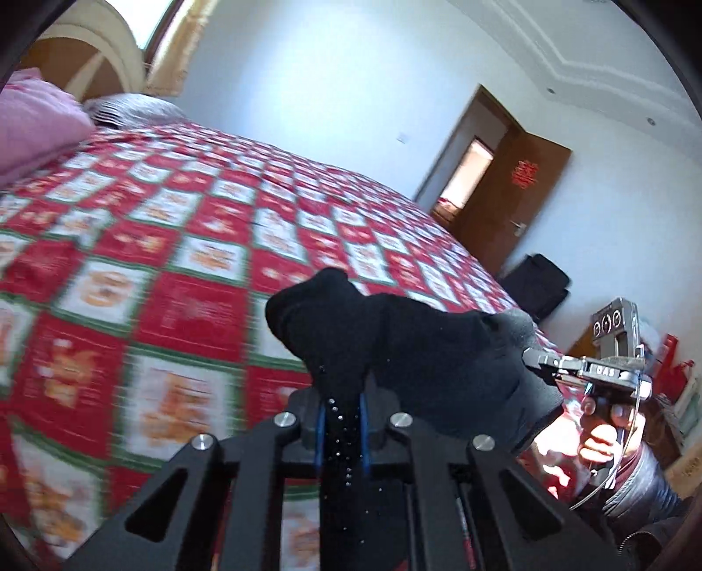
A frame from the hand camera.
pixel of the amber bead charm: Can't see any amber bead charm.
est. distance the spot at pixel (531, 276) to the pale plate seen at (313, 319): Not in this picture.
